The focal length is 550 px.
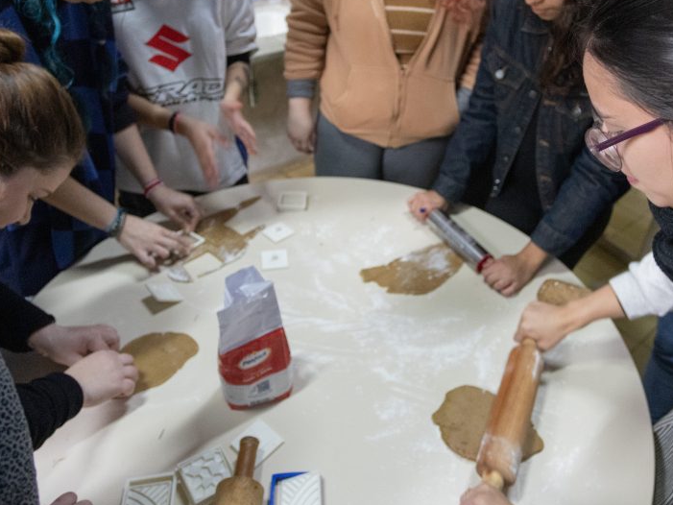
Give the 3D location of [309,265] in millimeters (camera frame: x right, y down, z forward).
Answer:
(-66, 29, 1431)

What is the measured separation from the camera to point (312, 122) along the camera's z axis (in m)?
2.11

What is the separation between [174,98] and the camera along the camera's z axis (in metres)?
1.84

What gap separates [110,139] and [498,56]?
117cm

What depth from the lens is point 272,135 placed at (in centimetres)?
346

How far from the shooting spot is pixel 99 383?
3.56 ft

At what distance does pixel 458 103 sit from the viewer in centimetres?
187

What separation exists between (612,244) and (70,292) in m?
2.57

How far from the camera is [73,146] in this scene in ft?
3.80

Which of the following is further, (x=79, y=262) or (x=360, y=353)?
(x=79, y=262)

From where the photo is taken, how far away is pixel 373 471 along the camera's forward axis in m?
1.00

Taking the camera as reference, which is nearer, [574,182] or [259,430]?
[259,430]

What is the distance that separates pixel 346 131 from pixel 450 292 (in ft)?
2.75

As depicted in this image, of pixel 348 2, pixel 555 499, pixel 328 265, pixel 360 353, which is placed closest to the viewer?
pixel 555 499

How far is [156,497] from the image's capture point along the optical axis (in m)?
0.97

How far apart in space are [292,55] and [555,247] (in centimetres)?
120

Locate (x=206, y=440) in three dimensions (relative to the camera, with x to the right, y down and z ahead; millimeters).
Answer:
(-237, 343, 1073)

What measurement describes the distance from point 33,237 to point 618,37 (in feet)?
4.84

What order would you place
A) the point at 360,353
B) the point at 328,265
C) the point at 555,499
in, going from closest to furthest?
the point at 555,499, the point at 360,353, the point at 328,265

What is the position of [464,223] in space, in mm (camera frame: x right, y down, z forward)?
(375, -88, 1580)

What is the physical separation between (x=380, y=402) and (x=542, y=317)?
39 centimetres

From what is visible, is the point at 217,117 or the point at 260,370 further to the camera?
the point at 217,117

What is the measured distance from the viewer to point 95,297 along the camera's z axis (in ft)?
4.50
